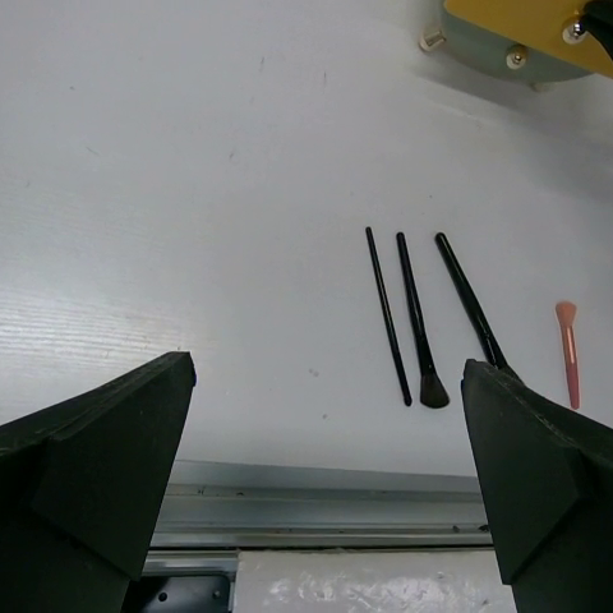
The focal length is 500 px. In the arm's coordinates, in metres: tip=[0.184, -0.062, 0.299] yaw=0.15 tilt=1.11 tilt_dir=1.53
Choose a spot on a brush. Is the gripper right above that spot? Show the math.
Brush: pixel (434, 396)
Going straight down, the gripper lands at: (215, 394)
Error right in the picture ~ 0.203 m
Error up in the picture ~ 0.001 m
Picture right, in the arm's axes = (cos(yaw), sin(yaw)) = (cos(0.15), sin(0.15)) = (0.989, 0.149)
Picture up, in the arm's axes = (-sin(yaw), cos(yaw)) = (-0.149, 0.989)
Move = error right * picture right + error up * picture up = 0.203 * (0.989, 0.149) + 0.001 * (-0.149, 0.989) = (0.201, 0.031) m
Goal = tip + move = (0.184, -0.062) + (0.201, 0.031) = (0.385, -0.031) m
Length of the move = sqrt(0.201**2 + 0.031**2) = 0.203 m
Lined up (within 0.02 m)? 0.203 >= 0.02, so no
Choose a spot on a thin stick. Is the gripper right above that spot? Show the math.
Thin stick: pixel (372, 243)
Going straight down, the gripper lands at: (215, 394)
Error right in the picture ~ 0.140 m
Error up in the picture ~ 0.147 m
Picture right, in the arm's axes = (cos(yaw), sin(yaw)) = (cos(0.15), sin(0.15)) = (0.989, 0.149)
Picture up, in the arm's axes = (-sin(yaw), cos(yaw)) = (-0.149, 0.989)
Move = error right * picture right + error up * picture up = 0.140 * (0.989, 0.149) + 0.147 * (-0.149, 0.989) = (0.117, 0.166) m
Goal = tip + move = (0.184, -0.062) + (0.117, 0.166) = (0.301, 0.104) m
Length of the move = sqrt(0.117**2 + 0.166**2) = 0.203 m
Lined up (within 0.02 m)? 0.203 >= 0.02, so no
